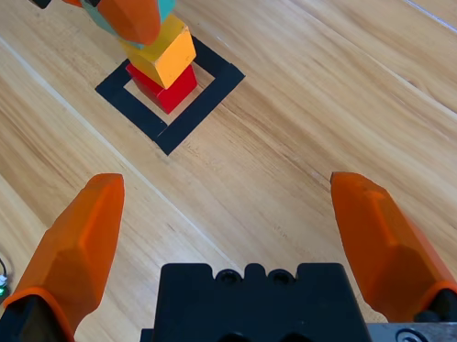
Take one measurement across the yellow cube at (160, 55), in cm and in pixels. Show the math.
Physical span ≈ 4.8 cm
Endpoints: (136, 68), (191, 39)
Apparent span = √((191 - 136)² + (68 - 39)²) = 62 px
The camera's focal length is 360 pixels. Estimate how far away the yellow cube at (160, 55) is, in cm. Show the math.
Depth = focal length · physical span / apparent span = 360 · 4.8 / 62 = 27.9 cm
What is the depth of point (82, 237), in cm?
9.9
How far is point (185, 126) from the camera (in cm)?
32.7
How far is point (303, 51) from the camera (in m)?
0.332
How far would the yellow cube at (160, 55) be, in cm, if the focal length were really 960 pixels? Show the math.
Depth = focal length · physical span / apparent span = 960 · 4.8 / 62 = 74.3 cm
